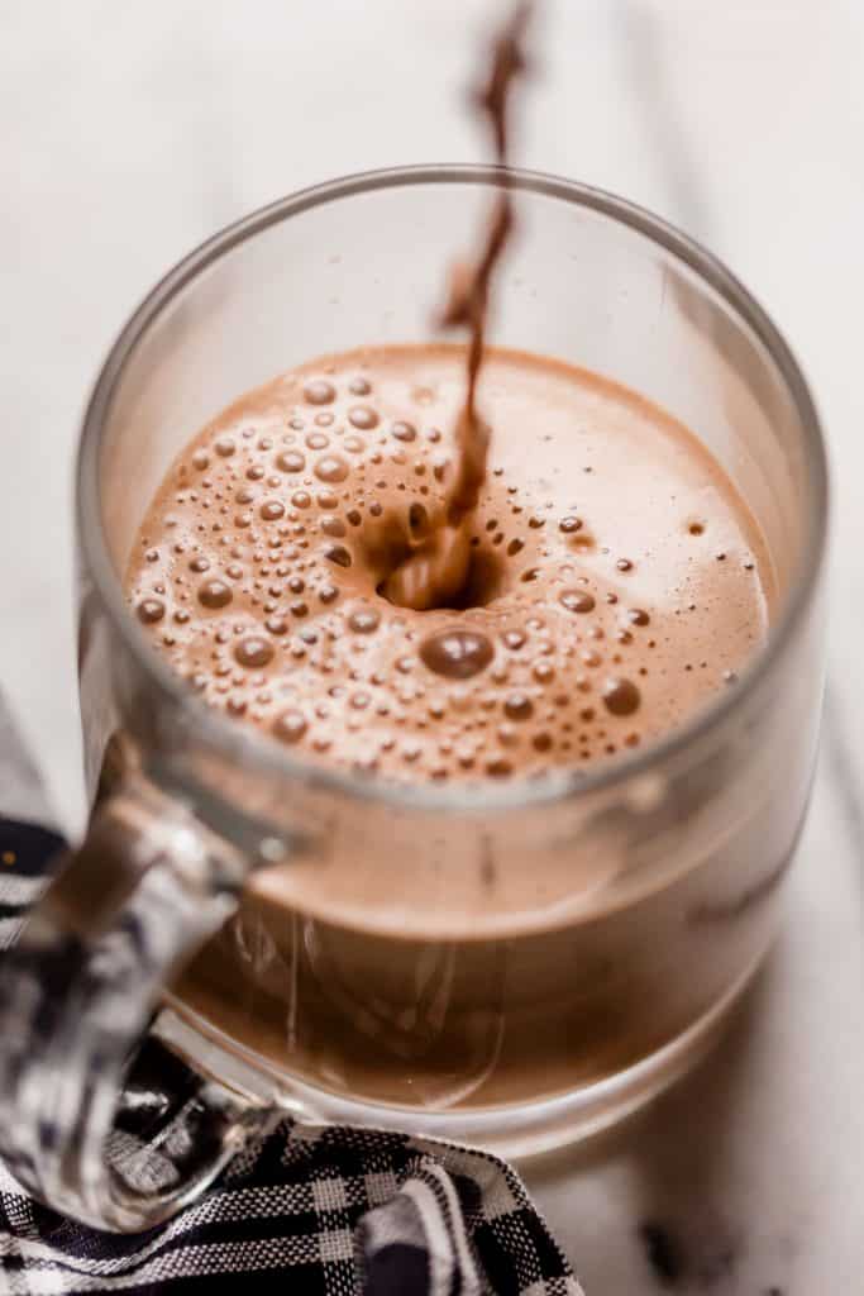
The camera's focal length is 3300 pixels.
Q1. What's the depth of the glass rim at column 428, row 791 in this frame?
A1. Somewhere near 36.0 centimetres.

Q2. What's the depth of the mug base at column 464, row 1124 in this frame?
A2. Somewhere near 41.4 centimetres.

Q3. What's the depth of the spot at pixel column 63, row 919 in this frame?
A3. Somewhere near 35.7 centimetres.

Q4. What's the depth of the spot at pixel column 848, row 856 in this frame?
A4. Somewhere near 45.5 centimetres.

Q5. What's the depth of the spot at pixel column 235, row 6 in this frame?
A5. Somewhere near 54.6 centimetres.

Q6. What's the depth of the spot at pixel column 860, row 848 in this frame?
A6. Somewhere near 45.6 centimetres.

